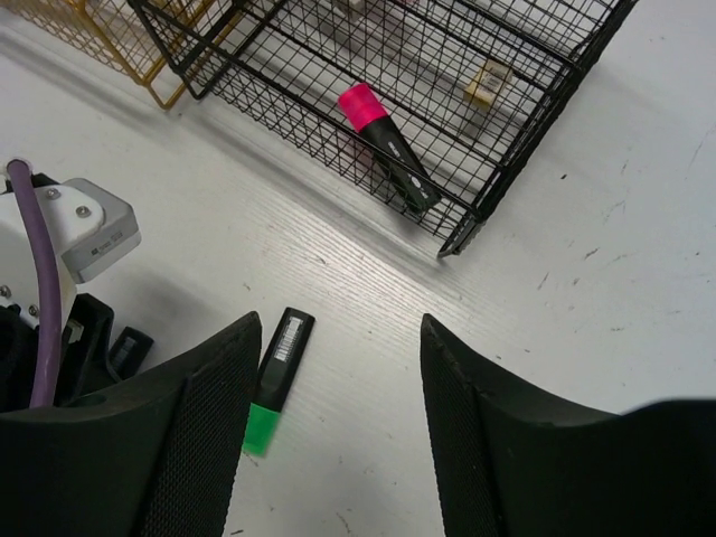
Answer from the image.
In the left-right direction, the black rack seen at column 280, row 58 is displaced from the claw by 6 centimeters to the left.
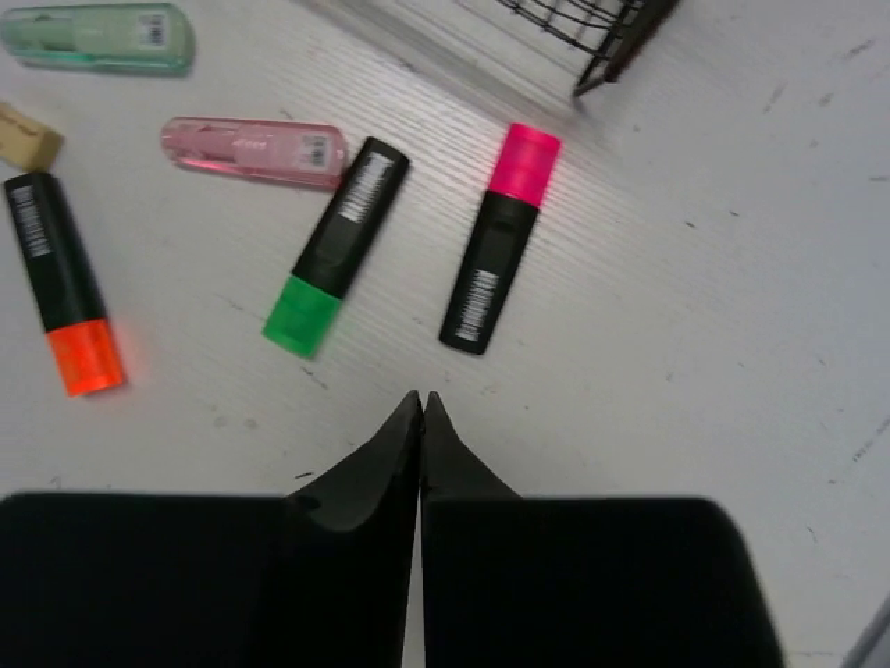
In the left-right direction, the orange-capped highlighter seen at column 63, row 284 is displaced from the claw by 17 centimeters to the left.
